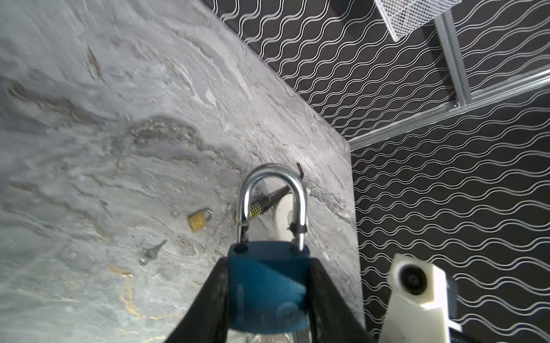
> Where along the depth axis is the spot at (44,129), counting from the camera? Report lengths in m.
I'd estimate 0.234 m.
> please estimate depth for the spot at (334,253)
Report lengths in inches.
That's 22.8 in.
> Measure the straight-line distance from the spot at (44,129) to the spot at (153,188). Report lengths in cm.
Estimated: 13.8 cm.
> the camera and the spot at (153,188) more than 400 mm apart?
No
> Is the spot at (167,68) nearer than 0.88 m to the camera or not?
Yes
